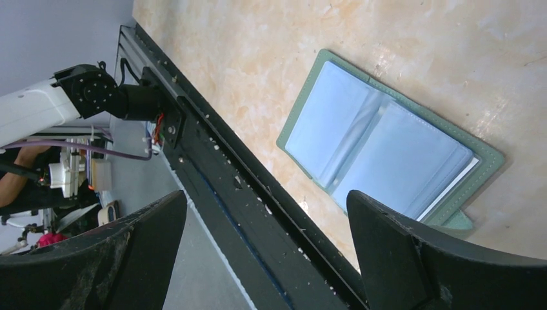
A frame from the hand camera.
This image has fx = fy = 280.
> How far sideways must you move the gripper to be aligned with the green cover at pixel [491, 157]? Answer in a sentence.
In the left-right direction, the green cover at pixel [491, 157] is displaced from the claw by 0.133 m right.
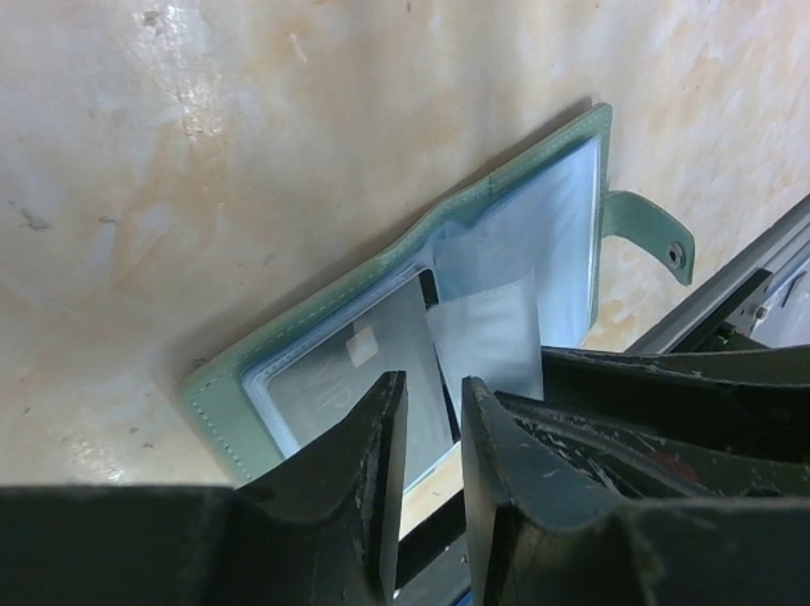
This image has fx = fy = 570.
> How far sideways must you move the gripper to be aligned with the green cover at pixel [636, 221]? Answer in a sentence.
In the left-right direction, the green cover at pixel [636, 221] is displaced from the claw by 0.078 m right.
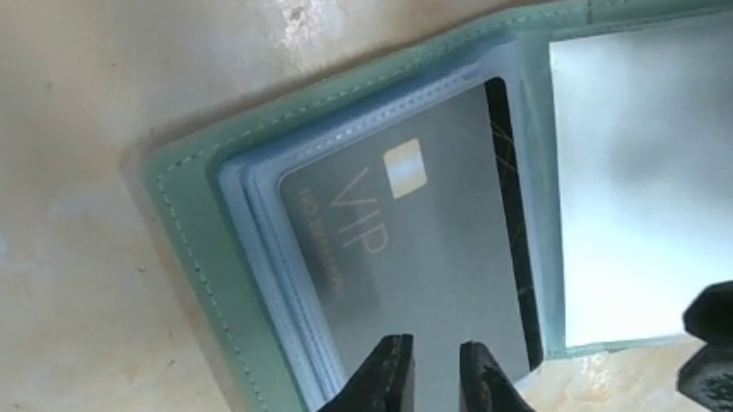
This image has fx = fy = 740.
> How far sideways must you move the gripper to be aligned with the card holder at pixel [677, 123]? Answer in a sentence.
In the left-right direction, the card holder at pixel [677, 123] is displaced from the claw by 0.057 m right.
